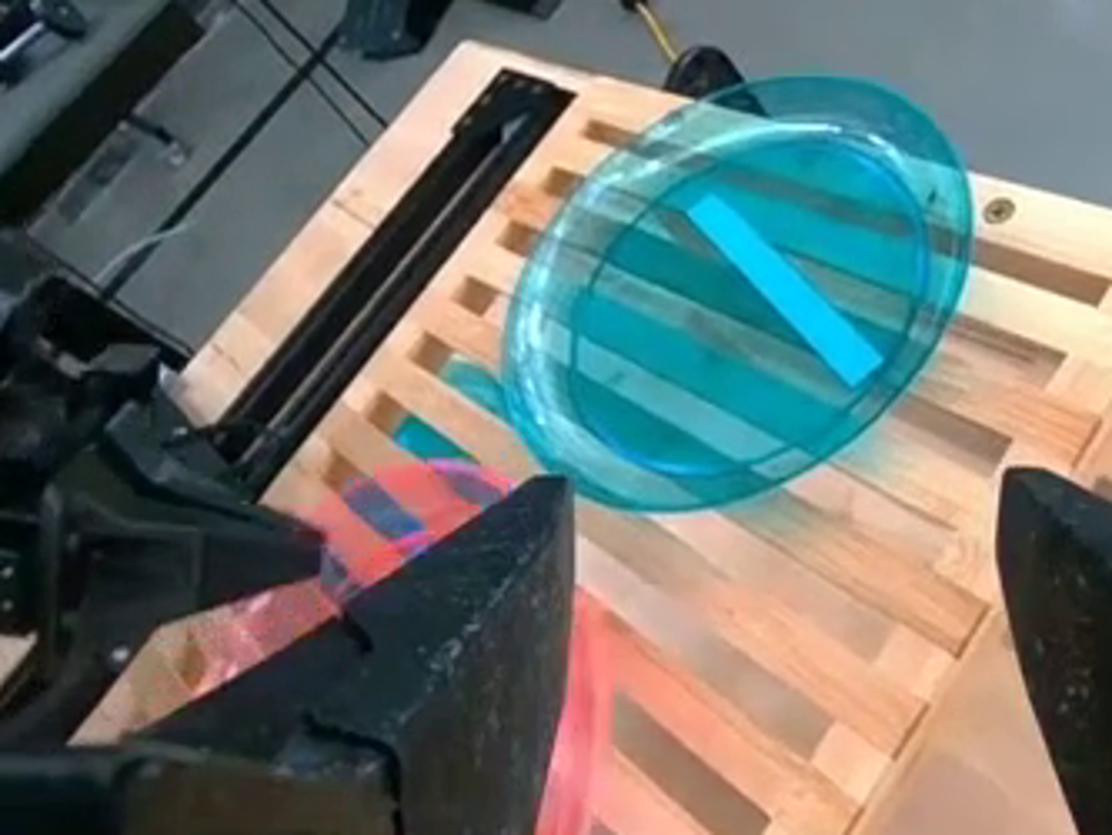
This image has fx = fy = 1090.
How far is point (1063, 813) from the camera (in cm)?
37.4
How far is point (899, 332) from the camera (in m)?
0.30
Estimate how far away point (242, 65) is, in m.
3.14
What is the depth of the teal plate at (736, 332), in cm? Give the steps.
Real size ≈ 15.5 cm
Opposite edges: (537, 455), (941, 132)
Size in the image = √((941 − 537)² + (455 − 132)²) = 517 px
Depth = focal length × real size ÷ size in the image = 1090 × 15.5 ÷ 517 = 32.7 cm
